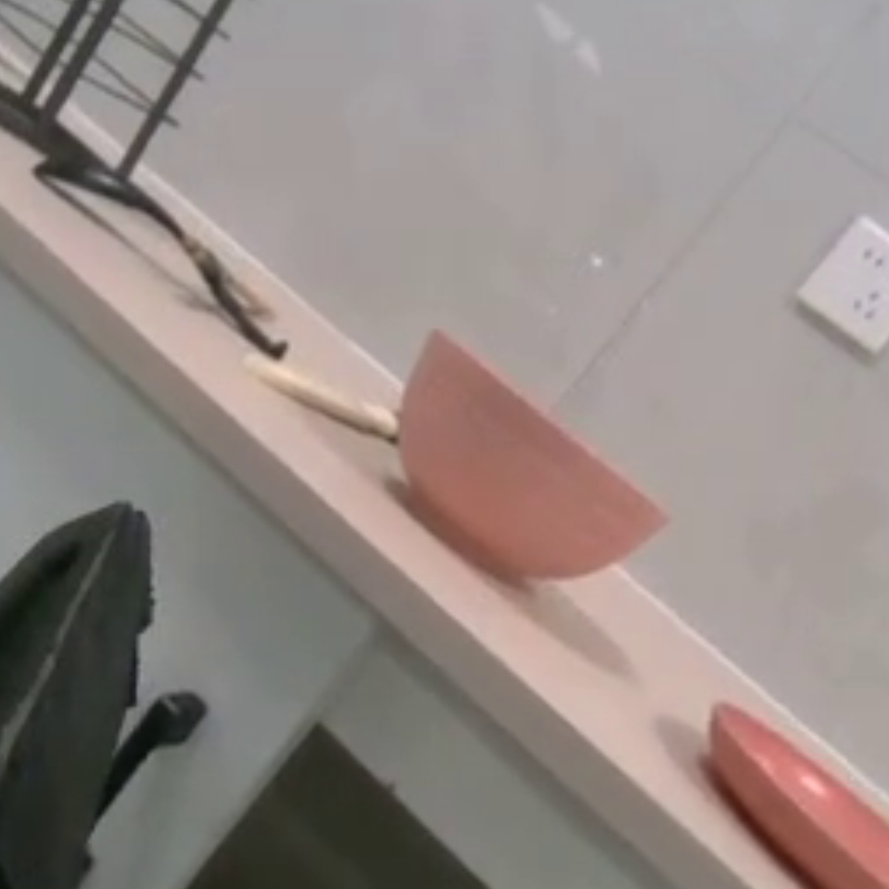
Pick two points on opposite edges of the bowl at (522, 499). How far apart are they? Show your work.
Actual span ≈ 11.9 cm
Edges: (403, 403), (605, 565)
Span in pixels = √((605 - 403)² + (565 - 403)²) = 259 px
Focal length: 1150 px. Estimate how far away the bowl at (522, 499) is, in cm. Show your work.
Distance from the camera = focal length · actual span / span in pixels = 1150 · 11.9 / 259 = 52.8 cm
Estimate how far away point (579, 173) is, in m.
1.01
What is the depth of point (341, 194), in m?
1.08
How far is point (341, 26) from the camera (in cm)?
109.0
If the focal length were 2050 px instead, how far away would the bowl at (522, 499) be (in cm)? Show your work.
Distance from the camera = focal length · actual span / span in pixels = 2050 · 11.9 / 259 = 94.2 cm
